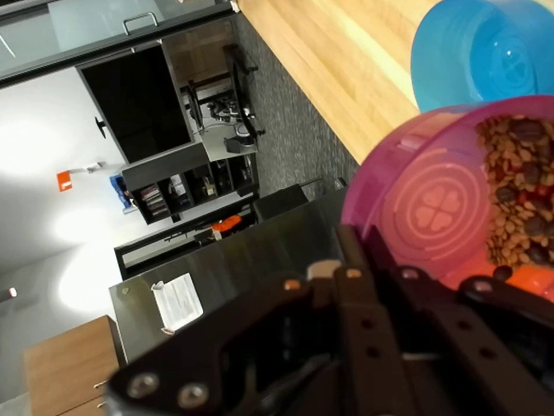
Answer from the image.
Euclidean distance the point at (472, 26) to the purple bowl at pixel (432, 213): 0.21m
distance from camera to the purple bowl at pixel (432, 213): 0.20m
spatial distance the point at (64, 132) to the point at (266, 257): 2.69m
